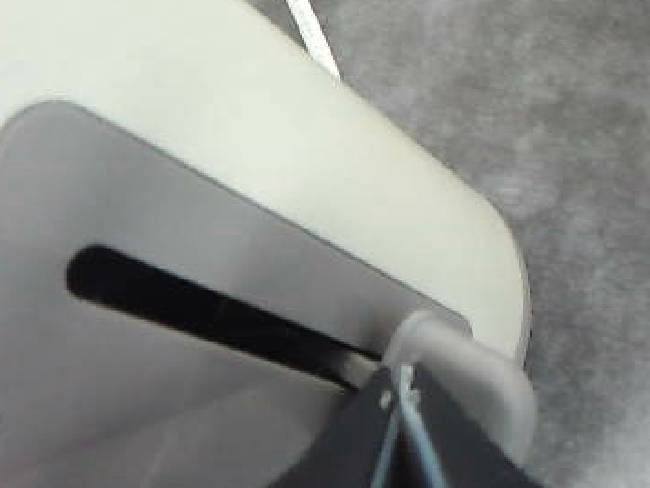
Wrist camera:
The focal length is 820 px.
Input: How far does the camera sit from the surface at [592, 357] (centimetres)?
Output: Its depth is about 19.3 centimetres.
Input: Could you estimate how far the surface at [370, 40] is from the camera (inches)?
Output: Somewhere near 10.7 inches.
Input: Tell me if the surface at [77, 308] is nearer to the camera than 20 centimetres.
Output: yes
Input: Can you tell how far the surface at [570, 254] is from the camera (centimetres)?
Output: Approximately 20.5 centimetres.
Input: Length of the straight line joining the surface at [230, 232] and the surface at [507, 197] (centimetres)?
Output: approx 12.6 centimetres
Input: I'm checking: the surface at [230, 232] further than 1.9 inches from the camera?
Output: yes
